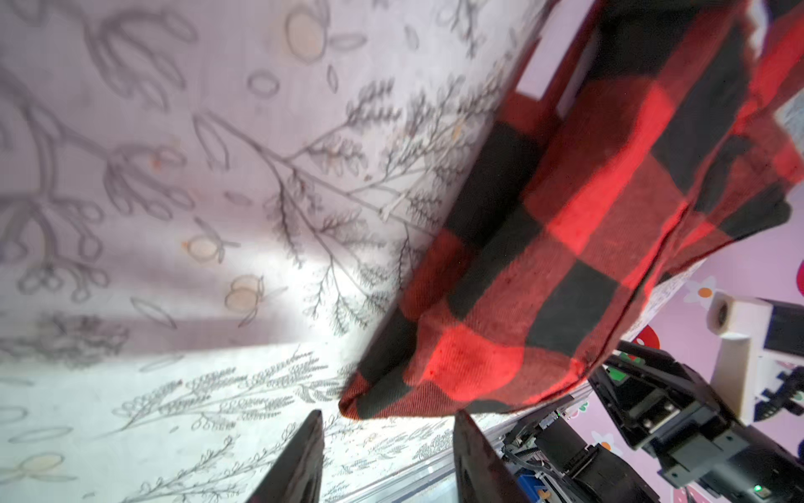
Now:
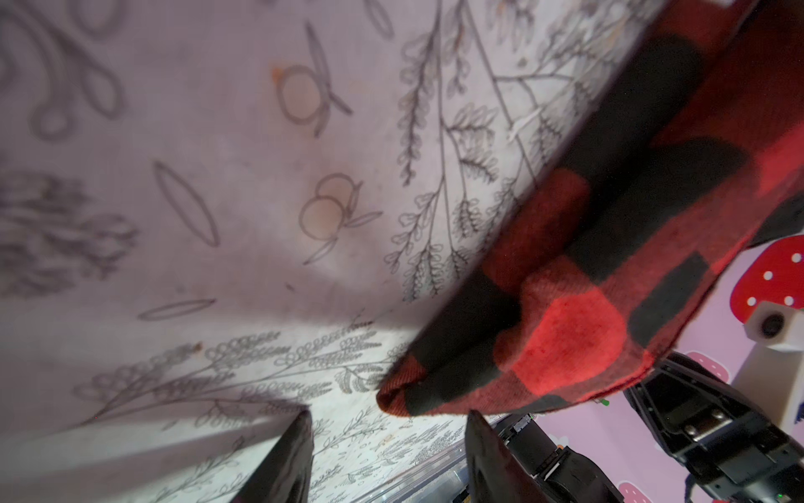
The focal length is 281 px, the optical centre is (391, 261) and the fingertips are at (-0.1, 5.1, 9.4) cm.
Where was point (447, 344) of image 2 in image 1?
[381, 364]
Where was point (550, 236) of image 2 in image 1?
[440, 279]
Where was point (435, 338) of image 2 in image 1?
[374, 358]
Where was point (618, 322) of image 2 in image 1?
[491, 346]
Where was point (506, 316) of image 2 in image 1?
[411, 343]
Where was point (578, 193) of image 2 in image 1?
[454, 246]
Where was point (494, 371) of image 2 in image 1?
[406, 386]
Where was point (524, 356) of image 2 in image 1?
[429, 373]
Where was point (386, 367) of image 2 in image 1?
[341, 381]
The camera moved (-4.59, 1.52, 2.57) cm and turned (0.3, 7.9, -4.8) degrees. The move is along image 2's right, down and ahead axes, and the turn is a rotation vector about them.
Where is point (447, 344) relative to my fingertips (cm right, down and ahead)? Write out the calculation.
In image 1: (381, 364)
Lens distortion: small
Corrected for the turn = (381, 364) rotated by (-0.3, -7.9, 4.8) degrees = (333, 365)
Shift in x = 333 − 447 = -114 px
Pixels from centre = 333 − 391 = -58 px
Depth = (focal length × move right − pixels from centre × move ahead) ÷ shift = (281 × (-4.59) − (-58) × 2.57) ÷ (-114) = (-1289.79 − (-149.06)) ÷ (-114) = -1140.73 ÷ (-114) = 10.0 cm
Right of the camera ≈ 2.0 cm
Down from the camera ≈ 2.8 cm
Offset = (right, down, depth) − fingertips = (2.0, 2.8, 10.0) − (-0.1, 5.1, 9.4) = (2.1, -2.3, 0.6) cm
Between the fingers? no
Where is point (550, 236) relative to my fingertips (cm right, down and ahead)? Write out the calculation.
In image 1: (440, 279)
Lens distortion: small
Corrected for the turn = (440, 279) rotated by (-0.3, -7.9, 4.8) degrees = (399, 283)
Shift in x = 399 − 550 = -151 px
Pixels from centre = 399 − 391 = 8 px
Depth = (focal length × move right − pixels from centre × move ahead) ÷ shift = (281 × (-4.59) − 8 × 2.57) ÷ (-151) = (-1289.79 − 20.56) ÷ (-151) = -1310.35 ÷ (-151) = 8.7 cm
Right of the camera = (x − centre x) × depth ÷ focal length = (550 − 391) × 8.7 ÷ 281 = 4.9 cm
Down from the camera = (y − centre y) × depth ÷ focal length = (236 − 261) × 8.7 ÷ 281 = -0.8 cm
Offset = (right, down, depth) − fingertips = (4.9, -0.8, 8.7) − (-0.1, 5.1, 9.4) = (5.0, -5.9, -0.7) cm
Between the fingers? no
